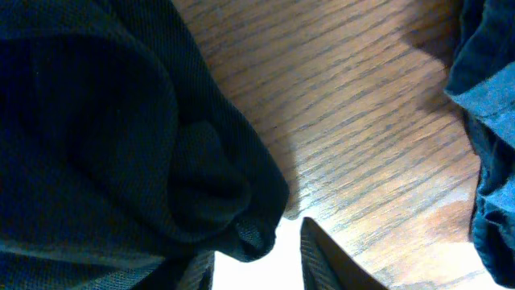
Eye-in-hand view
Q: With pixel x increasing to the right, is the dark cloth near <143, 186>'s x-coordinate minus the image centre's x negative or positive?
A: negative
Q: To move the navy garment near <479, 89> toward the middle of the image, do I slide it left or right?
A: left
